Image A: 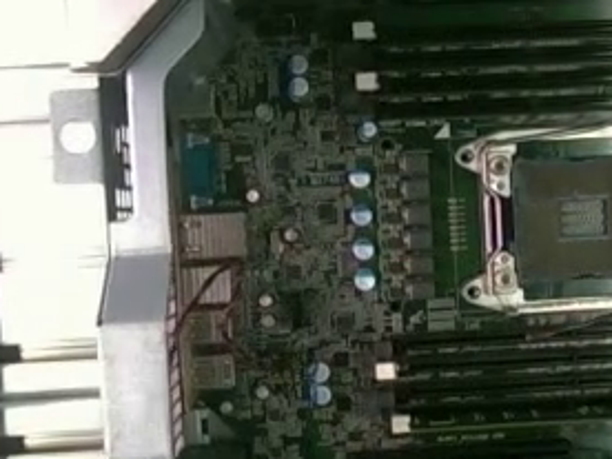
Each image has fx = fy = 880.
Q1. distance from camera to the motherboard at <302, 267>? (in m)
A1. 0.359 m

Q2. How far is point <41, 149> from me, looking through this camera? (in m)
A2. 0.381 m

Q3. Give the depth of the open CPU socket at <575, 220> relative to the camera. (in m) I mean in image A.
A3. 0.356 m

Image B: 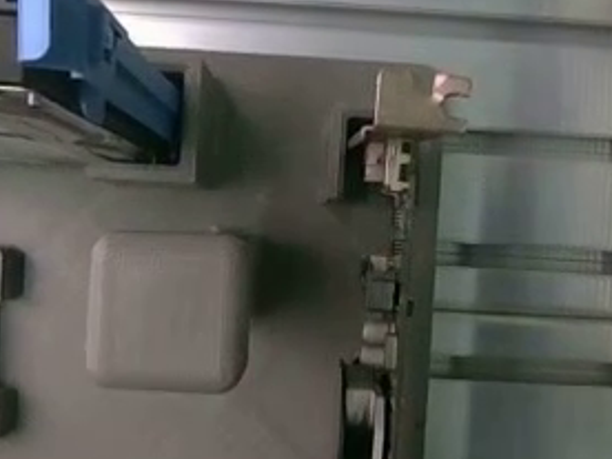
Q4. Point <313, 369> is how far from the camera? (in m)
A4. 0.302 m

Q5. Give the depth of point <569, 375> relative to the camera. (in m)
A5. 0.306 m

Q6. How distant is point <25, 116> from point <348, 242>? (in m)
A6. 0.150 m

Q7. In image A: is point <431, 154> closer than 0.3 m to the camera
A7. no

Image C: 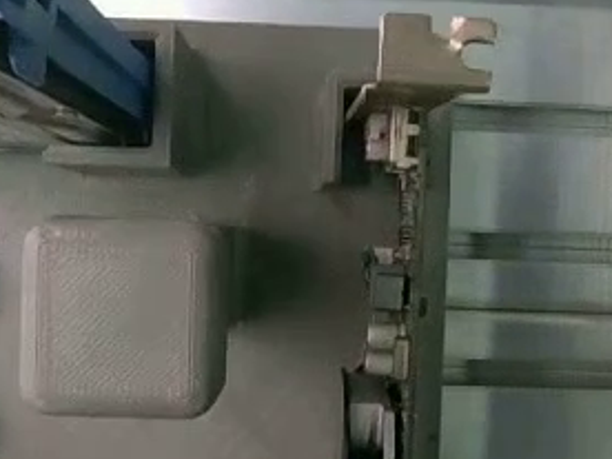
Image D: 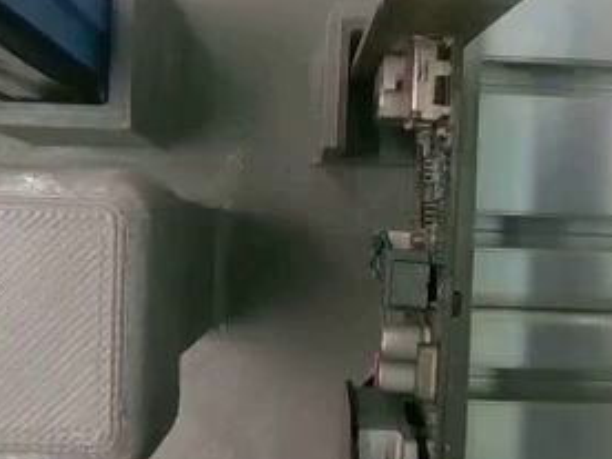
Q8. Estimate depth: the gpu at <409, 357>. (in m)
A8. 0.148 m

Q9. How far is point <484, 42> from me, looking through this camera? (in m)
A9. 0.226 m

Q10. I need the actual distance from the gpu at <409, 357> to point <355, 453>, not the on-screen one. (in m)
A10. 0.019 m

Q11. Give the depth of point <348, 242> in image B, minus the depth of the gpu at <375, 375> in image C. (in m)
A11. 0.103 m

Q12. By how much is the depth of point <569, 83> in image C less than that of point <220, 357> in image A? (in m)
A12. 0.072 m

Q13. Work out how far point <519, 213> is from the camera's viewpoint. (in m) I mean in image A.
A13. 0.356 m

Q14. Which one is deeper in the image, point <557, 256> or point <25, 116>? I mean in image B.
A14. point <557, 256>

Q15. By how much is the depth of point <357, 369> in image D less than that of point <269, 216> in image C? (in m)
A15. 0.046 m

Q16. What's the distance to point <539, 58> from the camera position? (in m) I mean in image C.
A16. 0.272 m

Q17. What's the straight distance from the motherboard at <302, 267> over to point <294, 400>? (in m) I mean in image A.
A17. 0.055 m

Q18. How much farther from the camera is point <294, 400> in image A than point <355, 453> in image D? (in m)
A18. 0.211 m

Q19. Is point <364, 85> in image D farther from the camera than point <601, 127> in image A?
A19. no

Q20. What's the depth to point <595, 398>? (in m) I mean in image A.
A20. 0.355 m

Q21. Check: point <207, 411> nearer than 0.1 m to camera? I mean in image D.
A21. no

